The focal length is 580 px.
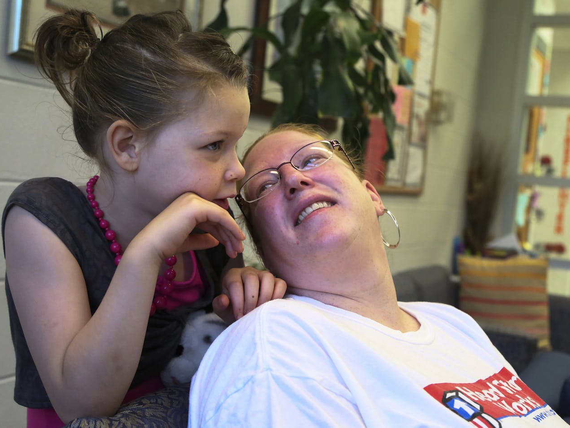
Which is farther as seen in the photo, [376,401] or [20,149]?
[20,149]

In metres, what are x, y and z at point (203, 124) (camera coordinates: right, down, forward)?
(-0.14, -0.16, 1.03)

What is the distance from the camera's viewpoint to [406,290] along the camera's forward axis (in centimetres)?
294

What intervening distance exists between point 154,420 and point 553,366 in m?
2.18

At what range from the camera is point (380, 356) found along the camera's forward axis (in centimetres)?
102

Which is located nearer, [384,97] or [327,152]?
[327,152]

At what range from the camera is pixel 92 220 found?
1.10 meters

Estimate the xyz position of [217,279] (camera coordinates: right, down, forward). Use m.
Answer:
(-0.15, 0.15, 1.33)

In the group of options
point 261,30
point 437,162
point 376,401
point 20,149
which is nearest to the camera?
point 376,401

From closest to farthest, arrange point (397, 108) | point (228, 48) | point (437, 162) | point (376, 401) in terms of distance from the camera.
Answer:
1. point (376, 401)
2. point (228, 48)
3. point (397, 108)
4. point (437, 162)

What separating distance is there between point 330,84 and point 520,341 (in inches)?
59.1

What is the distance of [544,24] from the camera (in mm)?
5378

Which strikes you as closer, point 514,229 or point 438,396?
point 438,396

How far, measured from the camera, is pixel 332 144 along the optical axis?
4.55 feet

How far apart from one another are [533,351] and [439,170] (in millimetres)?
2350

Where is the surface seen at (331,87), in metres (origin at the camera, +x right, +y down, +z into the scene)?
(0.16, -0.44, 2.04)

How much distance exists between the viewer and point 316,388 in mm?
925

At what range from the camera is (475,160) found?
544 cm

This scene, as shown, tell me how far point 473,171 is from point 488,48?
1.25 m

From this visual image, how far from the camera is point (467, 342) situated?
54.0 inches

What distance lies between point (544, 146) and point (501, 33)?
115 centimetres

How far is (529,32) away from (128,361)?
5.52 meters

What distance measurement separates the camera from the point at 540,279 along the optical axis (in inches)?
140
